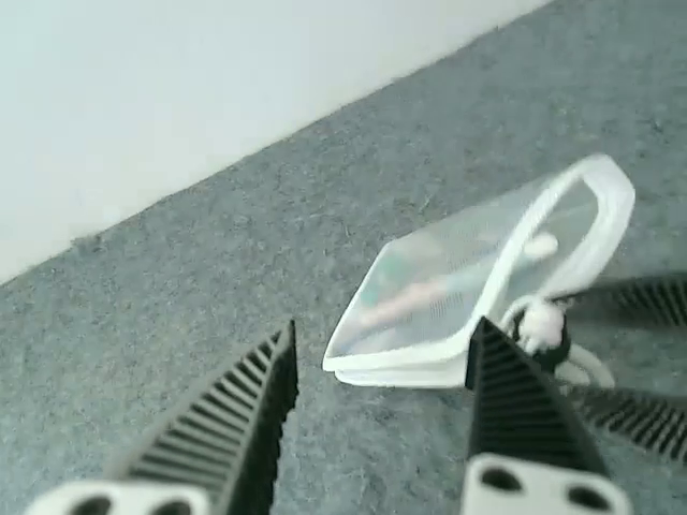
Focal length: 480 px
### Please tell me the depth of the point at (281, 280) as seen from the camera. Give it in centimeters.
41.5 centimeters

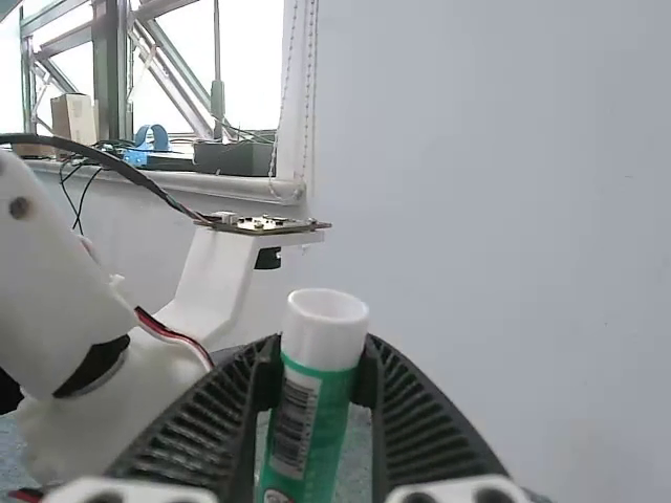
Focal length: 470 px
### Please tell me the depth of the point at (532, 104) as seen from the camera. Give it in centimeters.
40.6 centimeters

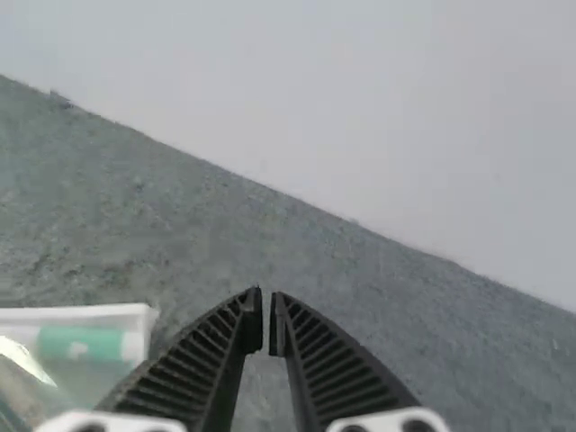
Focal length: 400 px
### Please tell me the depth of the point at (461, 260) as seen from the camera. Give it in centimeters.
42.5 centimeters

